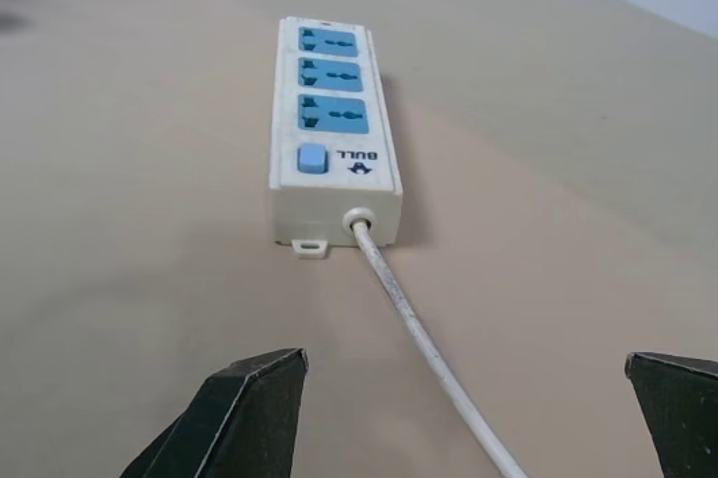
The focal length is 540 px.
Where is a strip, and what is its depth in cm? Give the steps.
Location: (332, 118)
Edges: (271, 132), (389, 132)
Apparent span = 389 - 271 = 118 px
Actual span ≈ 5.4 cm
Depth = focal length · actual span / apparent span = 540 · 5.4 / 118 = 24.7 cm
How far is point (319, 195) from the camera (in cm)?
22.3
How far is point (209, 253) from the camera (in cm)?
22.6
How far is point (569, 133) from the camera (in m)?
0.370
